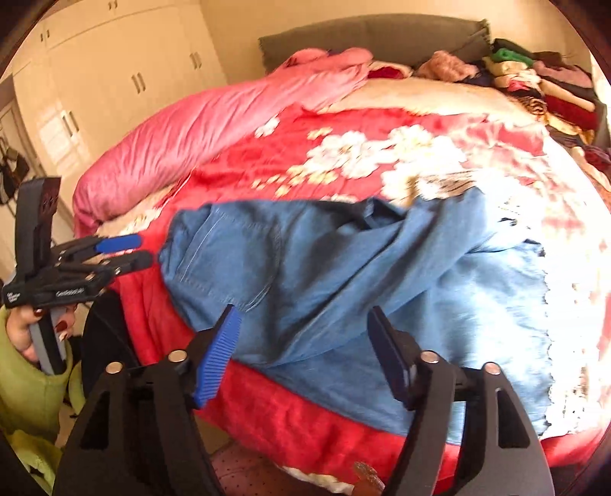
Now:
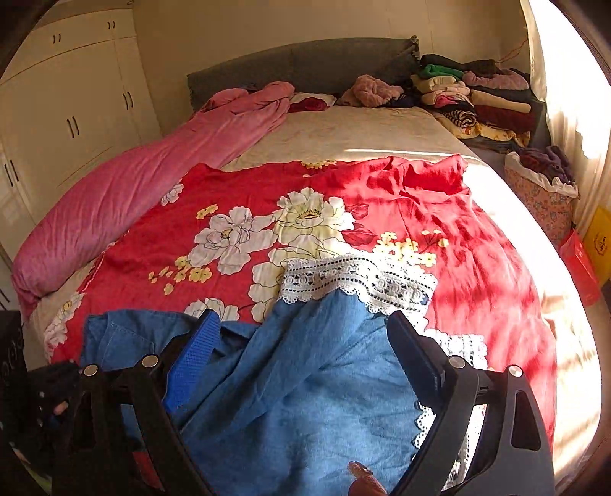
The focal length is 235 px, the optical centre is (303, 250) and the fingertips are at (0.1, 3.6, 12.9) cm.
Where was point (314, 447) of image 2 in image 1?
[472, 332]
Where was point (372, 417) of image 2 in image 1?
[514, 307]
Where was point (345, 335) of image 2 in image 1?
[487, 225]
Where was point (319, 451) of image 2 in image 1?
[477, 336]
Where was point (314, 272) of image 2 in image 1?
[446, 179]
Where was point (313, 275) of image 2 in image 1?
[446, 180]
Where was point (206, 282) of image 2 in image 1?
[331, 183]
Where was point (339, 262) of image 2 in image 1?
[467, 172]
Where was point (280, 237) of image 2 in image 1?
[401, 156]
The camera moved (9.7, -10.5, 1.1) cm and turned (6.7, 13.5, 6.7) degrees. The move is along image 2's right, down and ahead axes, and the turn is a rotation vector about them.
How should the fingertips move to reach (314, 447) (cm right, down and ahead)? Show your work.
Same point in image 1: (472, 332)
Lens distortion: too large to triangulate
Depth: about 15.3 cm
Right of the camera: about 1.0 cm
Down from the camera: about 17.5 cm
From the fingertips = (right, down, depth) - fingertips = (1.0, 17.5, 15.3) - (0.1, 3.6, 12.9) = (0.9, 13.9, 2.4) cm
Between the fingers? no
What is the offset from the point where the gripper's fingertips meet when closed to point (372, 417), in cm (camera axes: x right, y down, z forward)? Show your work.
Same point in image 1: (514, 307)
Lens distortion: too large to triangulate
Depth: about 16.7 cm
Right of the camera: about 6.3 cm
Down from the camera: about 15.2 cm
From the fingertips = (right, down, depth) - fingertips = (6.3, 15.2, 16.7) - (0.1, 3.6, 12.9) = (6.2, 11.6, 3.8) cm
Between the fingers? no
